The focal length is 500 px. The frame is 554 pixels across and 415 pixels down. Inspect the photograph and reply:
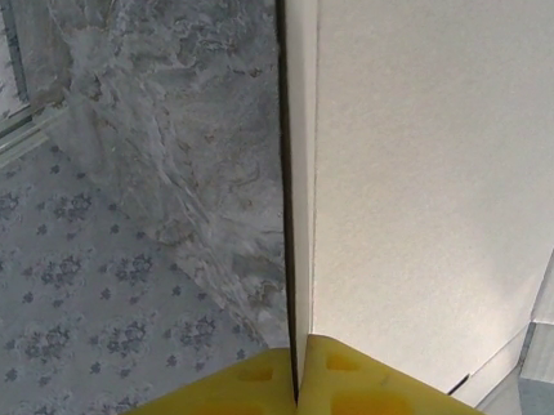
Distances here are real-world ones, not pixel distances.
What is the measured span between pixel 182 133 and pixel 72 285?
316 millimetres

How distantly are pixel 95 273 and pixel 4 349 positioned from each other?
12.7 cm

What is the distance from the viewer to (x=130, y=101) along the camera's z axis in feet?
1.434

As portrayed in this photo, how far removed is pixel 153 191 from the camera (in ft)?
1.735

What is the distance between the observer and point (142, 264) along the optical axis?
26.05 inches

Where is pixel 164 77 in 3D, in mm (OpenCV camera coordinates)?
(-85, -98, 377)

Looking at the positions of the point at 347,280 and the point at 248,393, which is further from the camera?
the point at 347,280

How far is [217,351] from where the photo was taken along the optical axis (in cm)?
64.4

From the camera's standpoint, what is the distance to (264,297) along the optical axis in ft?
1.693

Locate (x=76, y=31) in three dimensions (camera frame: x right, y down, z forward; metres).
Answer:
(-0.170, -0.149, 0.422)

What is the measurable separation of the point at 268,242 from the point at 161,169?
0.132 meters

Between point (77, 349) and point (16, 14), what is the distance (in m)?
0.372

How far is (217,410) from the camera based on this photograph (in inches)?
2.91

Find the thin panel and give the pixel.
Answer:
(455, 129)

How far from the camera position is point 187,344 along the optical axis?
0.638 m

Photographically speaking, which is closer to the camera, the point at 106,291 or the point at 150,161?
the point at 150,161

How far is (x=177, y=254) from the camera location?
0.603m

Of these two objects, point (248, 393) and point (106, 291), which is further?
point (106, 291)
